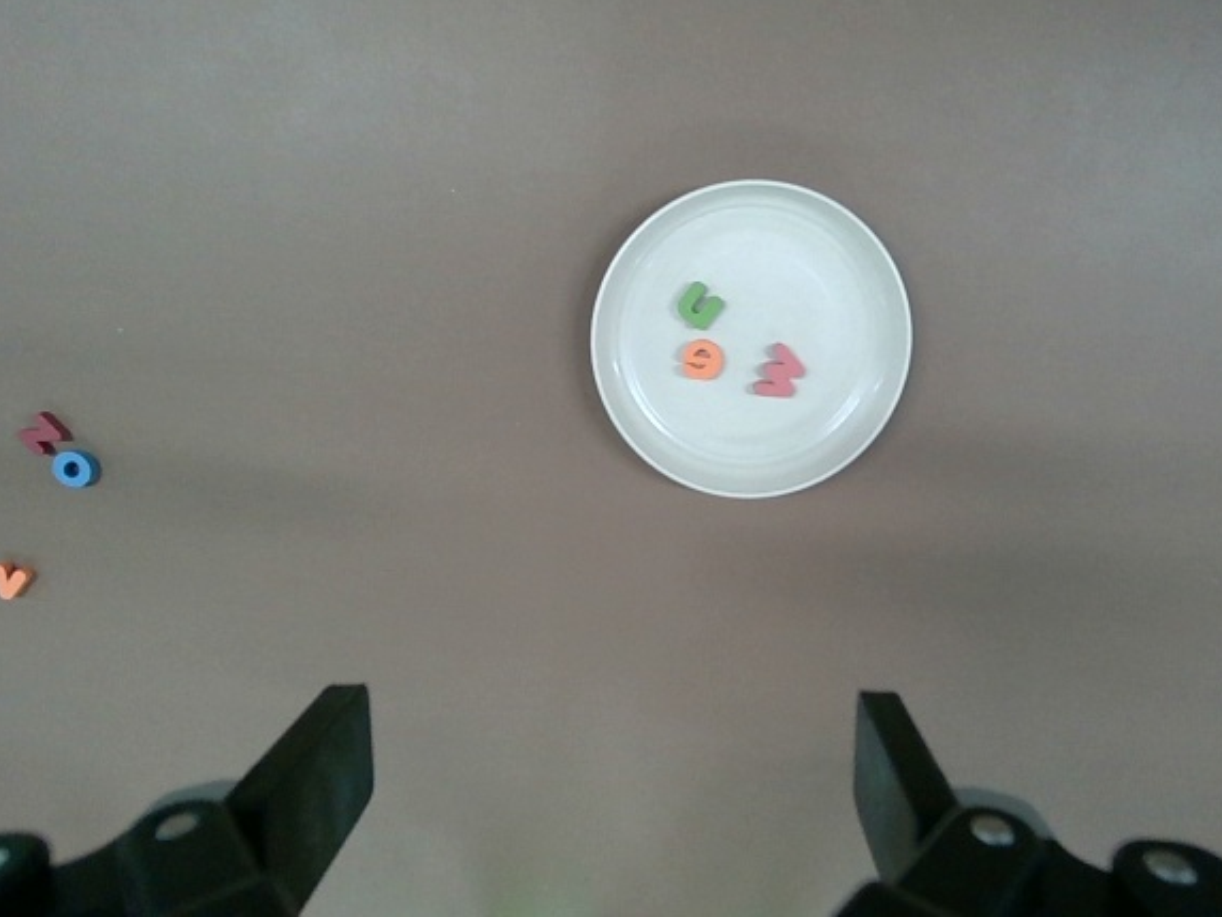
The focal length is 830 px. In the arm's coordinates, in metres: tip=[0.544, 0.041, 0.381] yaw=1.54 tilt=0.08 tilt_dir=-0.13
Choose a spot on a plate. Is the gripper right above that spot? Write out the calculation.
Plate: at (805, 282)
Going straight down, the gripper lands at: (656, 388)
Error right in the picture ~ 0.094 m
Error up in the picture ~ 0.067 m
Picture right, in the arm's axes = (cos(yaw), sin(yaw)) = (cos(1.54), sin(1.54)) = (0.031, 1.000)
Picture up, in the arm's axes = (-sin(yaw), cos(yaw)) = (-1.000, 0.031)
Move = error right * picture right + error up * picture up = 0.094 * (0.031, 1.000) + 0.067 * (-1.000, 0.031) = (-0.064, 0.096) m
New position = tip + move = (0.544, 0.041) + (-0.064, 0.096) = (0.480, 0.137) m
Length of the move = sqrt((-0.064)**2 + 0.096**2) = 0.115 m
Lined up (within 0.02 m)? 0.115 >= 0.02, so no
